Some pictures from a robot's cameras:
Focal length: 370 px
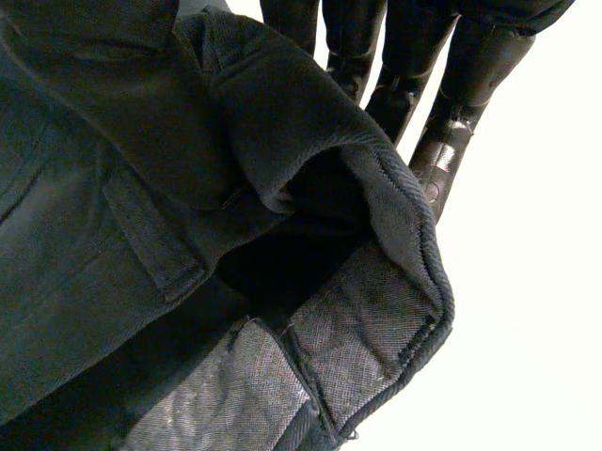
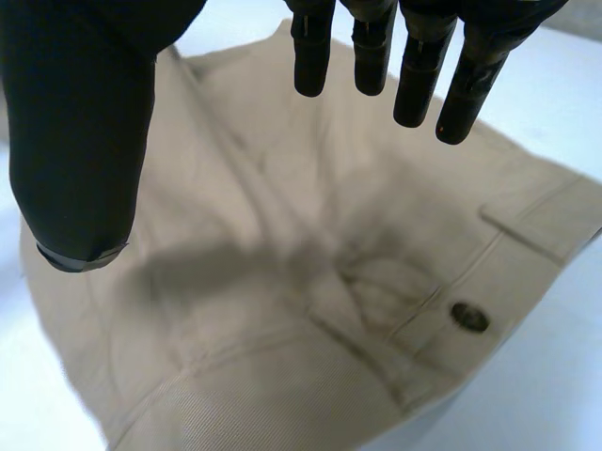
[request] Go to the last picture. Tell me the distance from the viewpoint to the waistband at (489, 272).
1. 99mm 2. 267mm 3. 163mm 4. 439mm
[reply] 2
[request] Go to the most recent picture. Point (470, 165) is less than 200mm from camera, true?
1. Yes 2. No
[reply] 2
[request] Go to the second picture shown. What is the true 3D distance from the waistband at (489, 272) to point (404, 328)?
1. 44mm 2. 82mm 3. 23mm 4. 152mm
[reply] 2
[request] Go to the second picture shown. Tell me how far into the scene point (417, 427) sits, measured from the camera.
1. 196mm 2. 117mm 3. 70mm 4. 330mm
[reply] 1
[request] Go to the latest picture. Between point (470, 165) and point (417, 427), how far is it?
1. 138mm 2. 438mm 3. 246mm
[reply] 3
